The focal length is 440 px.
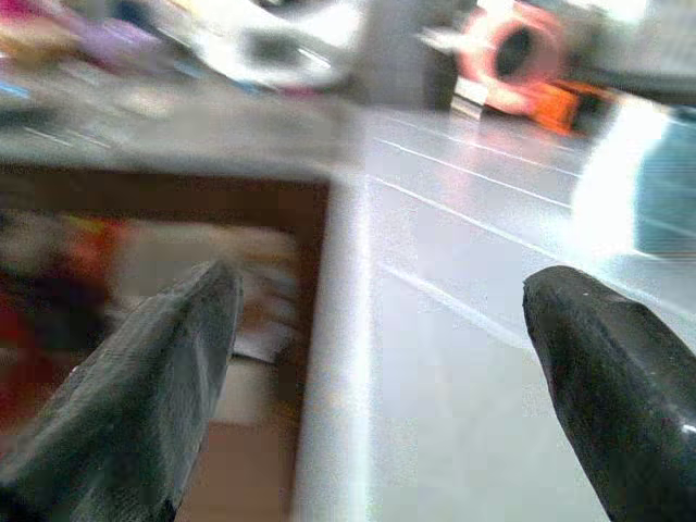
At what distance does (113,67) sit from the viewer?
2.726ft

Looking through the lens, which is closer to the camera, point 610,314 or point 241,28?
point 610,314

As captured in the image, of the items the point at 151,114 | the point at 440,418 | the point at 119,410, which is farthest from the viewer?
the point at 151,114

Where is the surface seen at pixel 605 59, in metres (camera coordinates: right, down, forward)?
(0.421, -0.317, 0.708)

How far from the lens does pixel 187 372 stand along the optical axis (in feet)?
0.237

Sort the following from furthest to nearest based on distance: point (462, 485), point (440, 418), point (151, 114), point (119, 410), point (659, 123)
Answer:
point (151, 114) → point (659, 123) → point (440, 418) → point (462, 485) → point (119, 410)

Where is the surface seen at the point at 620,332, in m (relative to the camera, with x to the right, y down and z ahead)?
(0.044, 0.012, 0.070)

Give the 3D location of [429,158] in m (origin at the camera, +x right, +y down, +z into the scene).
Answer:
(0.087, -0.101, 0.460)

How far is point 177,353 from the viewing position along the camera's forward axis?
69 millimetres

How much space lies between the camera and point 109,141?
0.442 m

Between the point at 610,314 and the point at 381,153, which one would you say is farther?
the point at 381,153

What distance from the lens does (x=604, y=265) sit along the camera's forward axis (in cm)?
27.3

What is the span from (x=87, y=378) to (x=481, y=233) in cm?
27.6

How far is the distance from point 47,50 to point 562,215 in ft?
3.132

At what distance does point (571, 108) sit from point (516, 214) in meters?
0.401

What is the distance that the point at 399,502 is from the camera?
0.127m

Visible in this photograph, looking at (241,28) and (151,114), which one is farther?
(241,28)

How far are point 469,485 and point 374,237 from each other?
0.574 feet

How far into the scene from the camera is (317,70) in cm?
76.2

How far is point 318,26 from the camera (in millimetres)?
773

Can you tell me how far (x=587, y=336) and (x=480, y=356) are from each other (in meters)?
0.120

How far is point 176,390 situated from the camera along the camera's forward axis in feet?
0.227

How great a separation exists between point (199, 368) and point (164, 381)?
12mm
